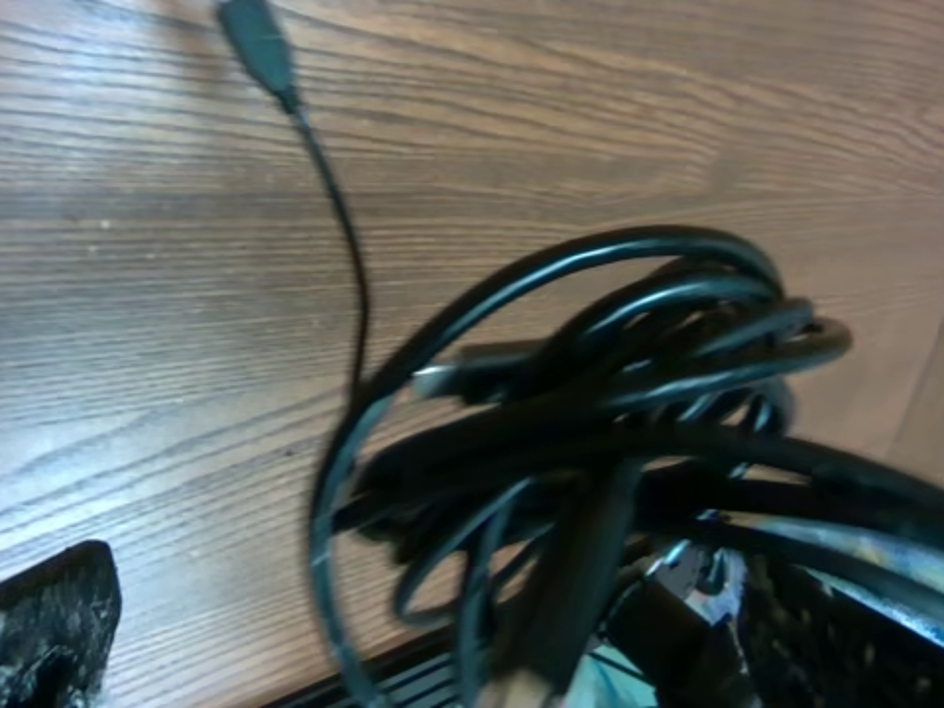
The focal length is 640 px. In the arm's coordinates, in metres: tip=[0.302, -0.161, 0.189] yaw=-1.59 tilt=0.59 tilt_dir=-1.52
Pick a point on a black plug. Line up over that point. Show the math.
Black plug: pixel (252, 36)
Where the gripper would land: (148, 263)
Gap right in the picture ≈ 0.048 m
Gap up in the picture ≈ 0.081 m
Picture right, in the arm's axes = (cos(yaw), sin(yaw)) = (cos(-1.59), sin(-1.59)) = (-0.019, -1.000)
Picture up, in the arm's axes = (-sin(yaw), cos(yaw)) = (1.000, -0.019)
Move = gap right × picture right + gap up × picture up = 0.048 × (-0.019, -1.000) + 0.081 × (1.000, -0.019) = (0.080, -0.050) m
New position = tip + move = (0.302, -0.161) + (0.080, -0.050) = (0.382, -0.211) m
Length of the move = √(0.080² + (-0.050)²) = 0.094 m
Already lined up (within 0.02 m)? 0.094 ≥ 0.02, so no
